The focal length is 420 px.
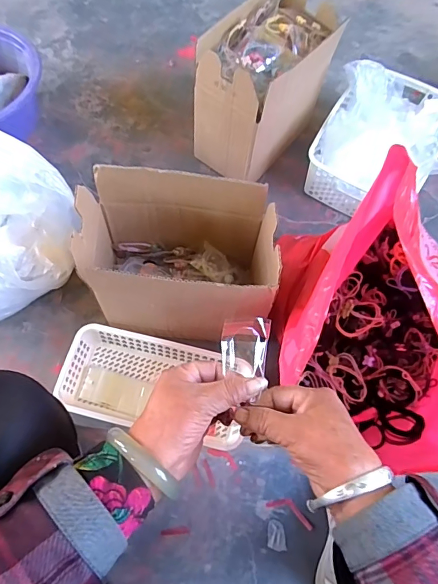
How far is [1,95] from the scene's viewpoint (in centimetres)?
78.6

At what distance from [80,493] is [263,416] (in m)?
0.147

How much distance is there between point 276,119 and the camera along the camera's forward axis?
0.700 meters

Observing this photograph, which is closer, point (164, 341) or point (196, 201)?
point (196, 201)

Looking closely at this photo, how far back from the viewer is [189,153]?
83.8 cm

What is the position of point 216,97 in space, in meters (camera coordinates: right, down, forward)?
(-0.004, -0.307, 0.675)

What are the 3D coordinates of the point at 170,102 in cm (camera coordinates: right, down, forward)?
(-10.3, -39.6, 89.6)

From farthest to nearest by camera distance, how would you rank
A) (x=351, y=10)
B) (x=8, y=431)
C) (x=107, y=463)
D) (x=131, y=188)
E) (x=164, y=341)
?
(x=351, y=10) > (x=164, y=341) > (x=131, y=188) > (x=8, y=431) > (x=107, y=463)

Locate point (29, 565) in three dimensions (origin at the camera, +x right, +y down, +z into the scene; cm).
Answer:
(-12.2, 17.6, 26.4)

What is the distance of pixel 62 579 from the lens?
0.270 meters

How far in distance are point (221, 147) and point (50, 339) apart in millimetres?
436

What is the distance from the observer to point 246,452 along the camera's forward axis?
2.545ft

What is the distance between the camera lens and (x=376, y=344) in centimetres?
58.9

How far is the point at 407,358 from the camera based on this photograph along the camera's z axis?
1.929ft

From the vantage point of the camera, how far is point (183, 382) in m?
0.344

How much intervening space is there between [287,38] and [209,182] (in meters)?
0.327

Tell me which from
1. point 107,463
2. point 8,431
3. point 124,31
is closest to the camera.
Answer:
point 107,463

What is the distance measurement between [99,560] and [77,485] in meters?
0.052

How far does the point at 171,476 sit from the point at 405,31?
119.8 centimetres

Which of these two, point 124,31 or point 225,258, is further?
point 124,31

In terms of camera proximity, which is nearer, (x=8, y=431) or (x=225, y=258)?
(x=8, y=431)

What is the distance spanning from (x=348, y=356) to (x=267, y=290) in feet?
0.593

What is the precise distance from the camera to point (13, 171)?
64.3 centimetres
